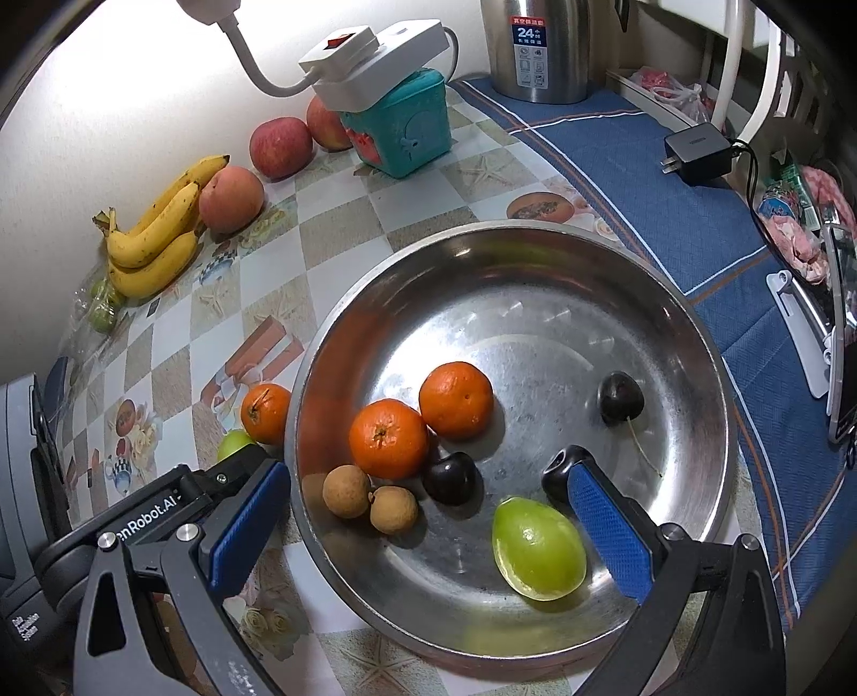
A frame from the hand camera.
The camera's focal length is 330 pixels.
From the image, the width of the orange @ (456, 397) is estimated at 3.4cm.
Looking through the camera, the teal box @ (403, 131) is about 20.8cm away.
From the lens, the steel bowl @ (549, 308) is about 18.3cm away.
